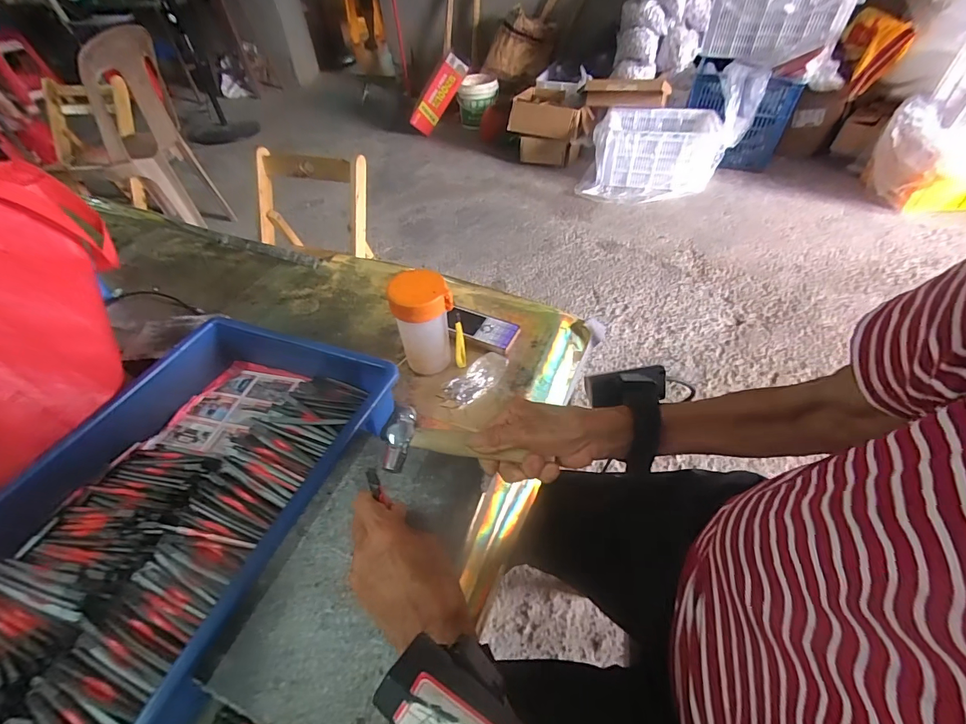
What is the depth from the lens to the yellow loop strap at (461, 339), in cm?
54.1
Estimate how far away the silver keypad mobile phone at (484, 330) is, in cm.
61.2
